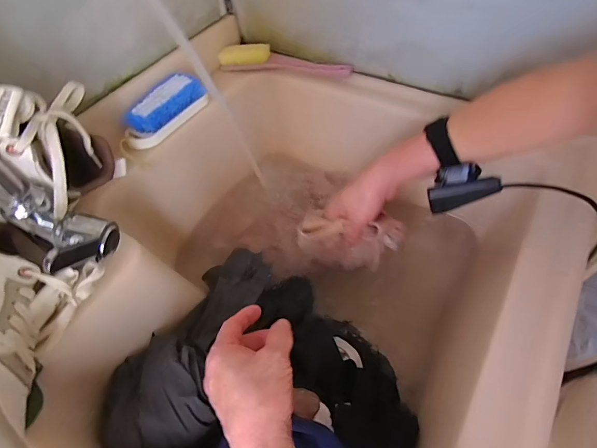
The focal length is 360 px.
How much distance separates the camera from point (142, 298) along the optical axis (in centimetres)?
42.3

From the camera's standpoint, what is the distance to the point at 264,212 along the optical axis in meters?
0.639

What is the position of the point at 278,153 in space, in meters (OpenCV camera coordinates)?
(-0.039, -0.136, 0.689)

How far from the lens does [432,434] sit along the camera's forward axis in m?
0.411

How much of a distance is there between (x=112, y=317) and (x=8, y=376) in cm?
12.3

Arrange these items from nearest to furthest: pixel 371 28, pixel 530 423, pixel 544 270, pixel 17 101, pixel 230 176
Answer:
pixel 17 101 < pixel 530 423 < pixel 544 270 < pixel 371 28 < pixel 230 176

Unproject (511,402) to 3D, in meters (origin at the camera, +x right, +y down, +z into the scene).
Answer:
(0.254, 0.213, 0.425)

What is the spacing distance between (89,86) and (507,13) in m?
0.556

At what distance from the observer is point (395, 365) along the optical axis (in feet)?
1.528

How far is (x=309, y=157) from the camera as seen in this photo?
0.679 meters

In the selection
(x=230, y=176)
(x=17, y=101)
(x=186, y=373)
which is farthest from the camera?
(x=230, y=176)

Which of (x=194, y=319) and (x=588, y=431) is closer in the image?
(x=588, y=431)

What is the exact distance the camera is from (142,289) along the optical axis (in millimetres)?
419

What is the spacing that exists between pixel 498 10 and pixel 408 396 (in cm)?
48.1

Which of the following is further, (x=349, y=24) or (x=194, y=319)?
(x=349, y=24)

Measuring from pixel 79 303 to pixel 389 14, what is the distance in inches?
20.62

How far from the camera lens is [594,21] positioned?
391mm

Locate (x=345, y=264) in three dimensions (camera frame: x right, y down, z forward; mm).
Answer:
(66, 56, 501)

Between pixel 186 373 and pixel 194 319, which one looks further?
pixel 194 319

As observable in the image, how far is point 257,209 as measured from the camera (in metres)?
0.636

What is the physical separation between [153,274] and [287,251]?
8.41 inches

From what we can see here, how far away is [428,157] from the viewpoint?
390 millimetres

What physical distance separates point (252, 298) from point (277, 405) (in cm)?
28.9
